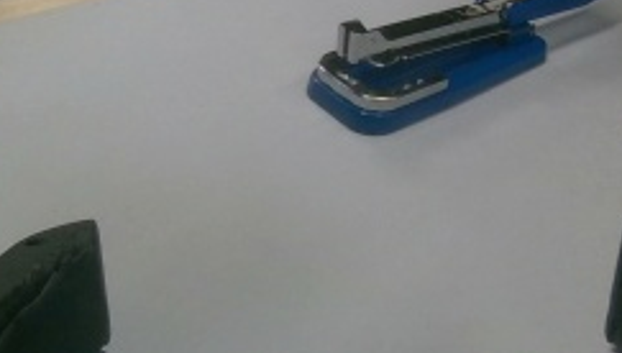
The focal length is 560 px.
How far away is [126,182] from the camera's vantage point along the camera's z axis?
23.0 cm

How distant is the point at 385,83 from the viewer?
0.262 meters

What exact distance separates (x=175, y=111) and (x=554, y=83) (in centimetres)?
19.7

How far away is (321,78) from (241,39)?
0.259 feet

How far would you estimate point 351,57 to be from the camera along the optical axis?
0.255 m

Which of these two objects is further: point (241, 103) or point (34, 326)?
point (241, 103)

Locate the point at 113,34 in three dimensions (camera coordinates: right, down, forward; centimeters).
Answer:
(-11.8, -8.5, 33.5)

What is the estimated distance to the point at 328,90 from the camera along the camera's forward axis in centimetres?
26.9

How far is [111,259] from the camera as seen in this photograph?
0.197 meters

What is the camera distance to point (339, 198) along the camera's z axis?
0.224m

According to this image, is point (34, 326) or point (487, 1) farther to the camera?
point (487, 1)

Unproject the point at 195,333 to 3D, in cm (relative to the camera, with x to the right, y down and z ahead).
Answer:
(-3.7, 5.0, 17.4)

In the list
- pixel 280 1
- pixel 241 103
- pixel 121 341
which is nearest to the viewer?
pixel 121 341

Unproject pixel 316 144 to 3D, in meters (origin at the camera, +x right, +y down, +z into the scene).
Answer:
(0.002, -0.014, 0.253)

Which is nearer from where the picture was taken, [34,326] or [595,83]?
[34,326]

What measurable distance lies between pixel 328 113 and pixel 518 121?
0.298 ft

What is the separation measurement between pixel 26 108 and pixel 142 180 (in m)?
0.088

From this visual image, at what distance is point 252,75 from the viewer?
0.299 metres

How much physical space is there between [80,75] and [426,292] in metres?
0.217

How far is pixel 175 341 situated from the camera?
0.172 m

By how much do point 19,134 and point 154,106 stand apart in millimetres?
63

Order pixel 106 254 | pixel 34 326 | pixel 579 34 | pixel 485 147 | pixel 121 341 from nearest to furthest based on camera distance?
pixel 34 326 → pixel 121 341 → pixel 106 254 → pixel 485 147 → pixel 579 34

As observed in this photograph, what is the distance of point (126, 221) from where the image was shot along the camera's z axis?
0.213m
